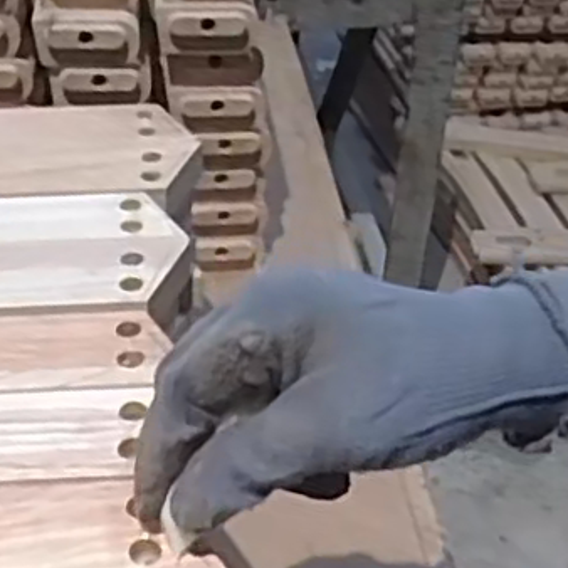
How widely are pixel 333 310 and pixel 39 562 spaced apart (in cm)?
11.9

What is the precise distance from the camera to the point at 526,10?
1.93 meters

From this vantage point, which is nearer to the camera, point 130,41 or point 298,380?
point 298,380

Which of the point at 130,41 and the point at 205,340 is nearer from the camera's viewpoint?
the point at 205,340

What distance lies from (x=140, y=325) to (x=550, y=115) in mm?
1798

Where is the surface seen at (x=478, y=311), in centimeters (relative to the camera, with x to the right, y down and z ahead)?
(5.9, 0.8, 31.8)

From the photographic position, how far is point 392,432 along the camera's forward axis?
0.30m

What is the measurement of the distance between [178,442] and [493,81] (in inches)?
71.22

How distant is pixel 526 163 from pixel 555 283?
162.7 centimetres

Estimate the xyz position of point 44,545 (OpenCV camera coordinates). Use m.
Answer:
(-0.075, 0.081, 0.315)

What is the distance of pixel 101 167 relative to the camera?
50.1cm

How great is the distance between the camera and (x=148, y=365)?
38.4cm

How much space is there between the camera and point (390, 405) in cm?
29.6

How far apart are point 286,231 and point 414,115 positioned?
2.044 ft

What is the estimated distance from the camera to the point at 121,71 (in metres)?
0.62

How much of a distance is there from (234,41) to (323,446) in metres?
0.40

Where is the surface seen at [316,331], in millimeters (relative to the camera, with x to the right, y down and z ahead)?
(9, 14, 298)

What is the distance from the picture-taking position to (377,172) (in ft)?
6.93

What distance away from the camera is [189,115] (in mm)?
666

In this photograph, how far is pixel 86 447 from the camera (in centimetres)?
34.9
